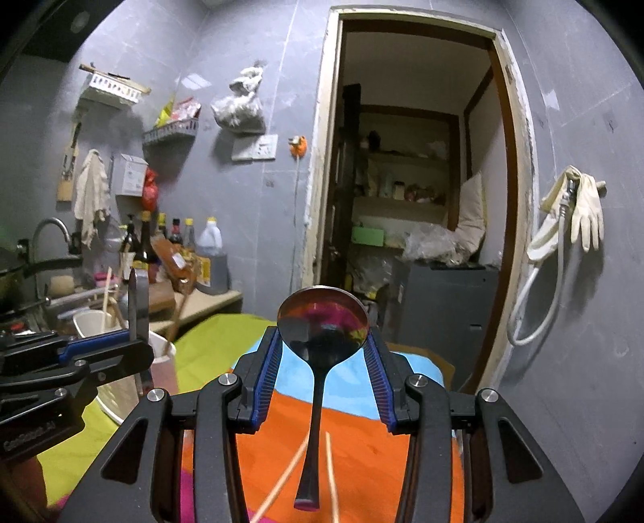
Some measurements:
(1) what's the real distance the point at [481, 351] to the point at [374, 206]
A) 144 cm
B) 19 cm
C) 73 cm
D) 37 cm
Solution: A)
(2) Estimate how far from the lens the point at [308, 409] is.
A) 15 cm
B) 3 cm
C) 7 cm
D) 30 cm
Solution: D)
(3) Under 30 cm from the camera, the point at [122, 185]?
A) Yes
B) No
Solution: B)
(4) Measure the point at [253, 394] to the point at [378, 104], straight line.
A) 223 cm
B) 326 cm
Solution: A)
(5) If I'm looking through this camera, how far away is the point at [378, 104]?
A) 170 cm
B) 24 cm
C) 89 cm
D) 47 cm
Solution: A)
